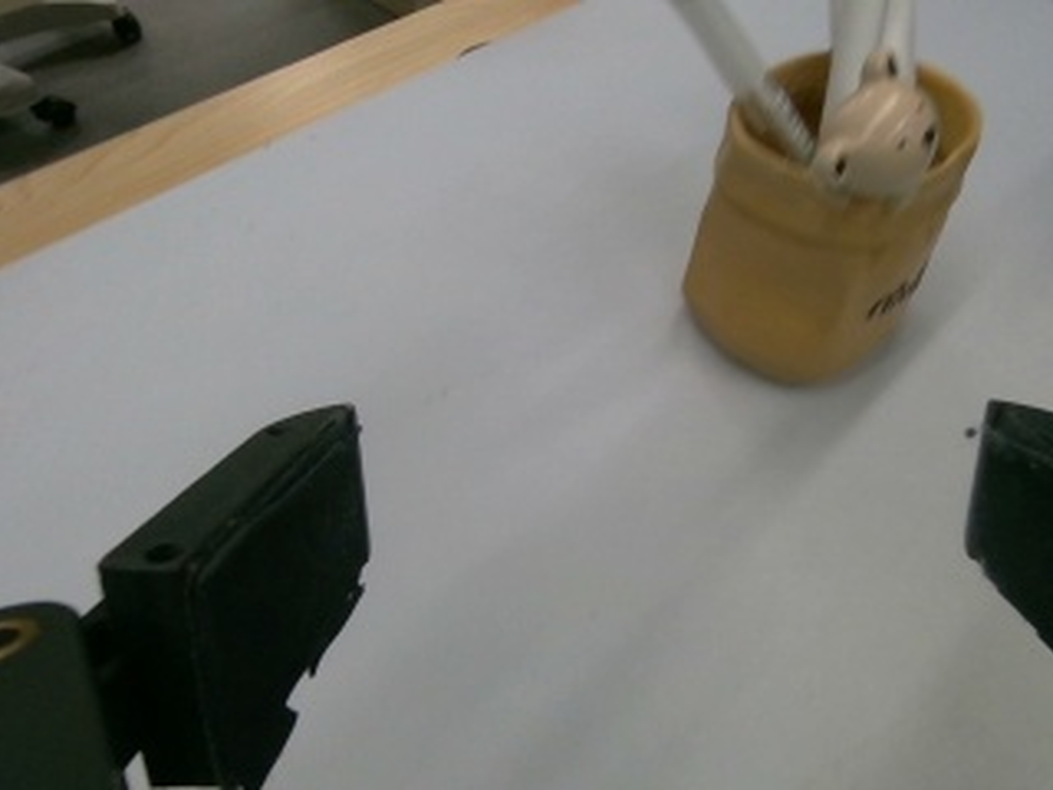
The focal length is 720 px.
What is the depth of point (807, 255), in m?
0.202
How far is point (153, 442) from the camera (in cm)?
23.3
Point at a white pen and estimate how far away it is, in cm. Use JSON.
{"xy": [768, 106], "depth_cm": 20.9}
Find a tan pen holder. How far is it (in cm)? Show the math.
Location: (807, 258)
Opposite edges: (714, 170), (929, 253)
Span in the image = √((929 - 714)² + (253 - 170)²) = 230 px
Actual span ≈ 6.9 cm
Depth = focal length · actual span / span in the image = 720 · 6.9 / 230 = 21.6 cm
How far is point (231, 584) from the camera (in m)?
0.066
